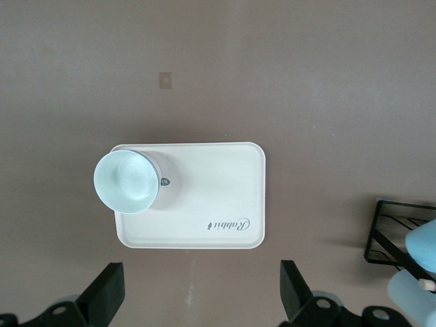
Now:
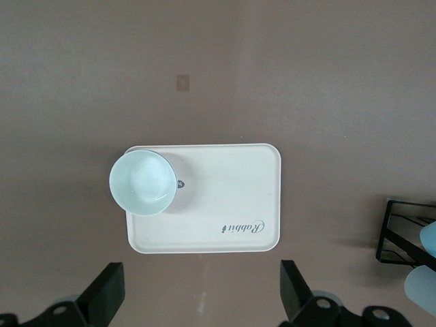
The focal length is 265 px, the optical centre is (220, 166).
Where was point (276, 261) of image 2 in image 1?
[262, 258]
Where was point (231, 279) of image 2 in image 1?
[218, 274]
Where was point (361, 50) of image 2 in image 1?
[351, 44]
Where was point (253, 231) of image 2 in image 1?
[238, 228]
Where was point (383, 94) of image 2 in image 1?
[375, 90]
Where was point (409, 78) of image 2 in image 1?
[403, 72]
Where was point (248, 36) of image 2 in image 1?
[231, 31]
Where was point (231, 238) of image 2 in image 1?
[217, 235]
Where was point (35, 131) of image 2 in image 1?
[25, 129]
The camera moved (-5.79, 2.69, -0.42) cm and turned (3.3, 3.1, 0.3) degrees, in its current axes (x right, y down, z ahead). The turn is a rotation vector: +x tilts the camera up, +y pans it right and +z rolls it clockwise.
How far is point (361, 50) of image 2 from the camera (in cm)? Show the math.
In image 1: (351, 44)
Lens distortion: small
With the camera's turn undone = (351, 44) rotated by (-3.3, -3.1, -0.3) degrees = (330, 64)
Shift in x = 330 - 361 = -31 px
Pixels from centre = 330 - 220 = 110 px
Depth = (focal length * move right - pixels from centre * move ahead) / shift = (265 * (-5.79) - 110 * (-0.42)) / (-31) = (-1534.35 - (-46.2)) / (-31) = -1488.15 / (-31) = 48.0 cm
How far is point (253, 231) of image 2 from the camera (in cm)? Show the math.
In image 1: (238, 228)
Lens distortion: small
With the camera's turn undone = (238, 228) rotated by (-3.3, -3.1, -0.3) degrees = (224, 244)
Shift in x = 224 - 253 = -29 px
Pixels from centre = 224 - 220 = 4 px
Depth = (focal length * move right - pixels from centre * move ahead) / shift = (265 * (-5.79) - 4 * (-0.42)) / (-29) = (-1534.35 - (-1.68)) / (-29) = -1532.67 / (-29) = 52.9 cm
